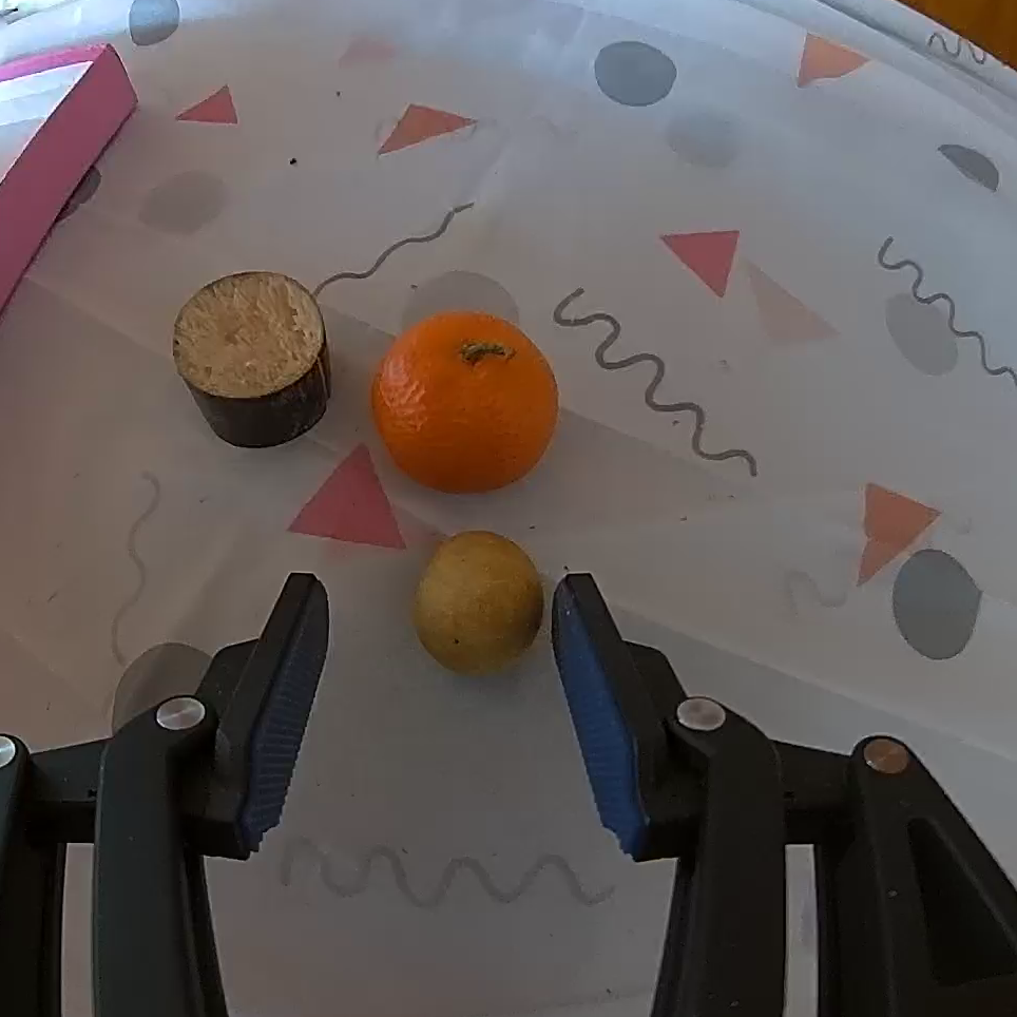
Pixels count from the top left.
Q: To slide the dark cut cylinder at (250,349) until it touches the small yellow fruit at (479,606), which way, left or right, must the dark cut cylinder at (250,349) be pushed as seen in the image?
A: right
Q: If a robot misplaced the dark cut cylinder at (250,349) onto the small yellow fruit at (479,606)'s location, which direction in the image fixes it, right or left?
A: left
